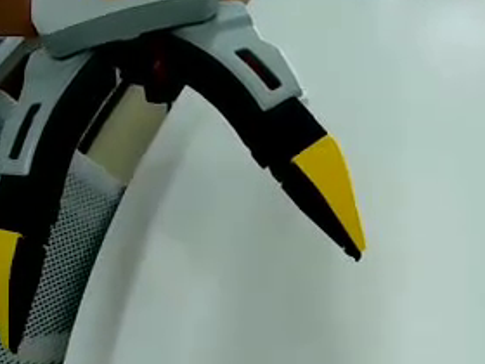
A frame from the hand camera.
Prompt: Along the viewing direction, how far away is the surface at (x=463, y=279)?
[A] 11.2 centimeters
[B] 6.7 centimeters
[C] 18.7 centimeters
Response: [C] 18.7 centimeters

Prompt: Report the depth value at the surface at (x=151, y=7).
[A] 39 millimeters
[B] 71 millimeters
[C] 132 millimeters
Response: [C] 132 millimeters

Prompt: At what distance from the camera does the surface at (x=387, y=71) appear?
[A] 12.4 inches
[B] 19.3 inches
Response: [A] 12.4 inches

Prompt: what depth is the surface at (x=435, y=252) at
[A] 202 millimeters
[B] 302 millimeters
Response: [A] 202 millimeters

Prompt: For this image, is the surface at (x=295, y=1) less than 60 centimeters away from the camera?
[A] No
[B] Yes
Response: [B] Yes

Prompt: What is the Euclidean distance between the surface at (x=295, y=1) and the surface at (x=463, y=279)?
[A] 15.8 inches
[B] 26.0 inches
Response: [A] 15.8 inches

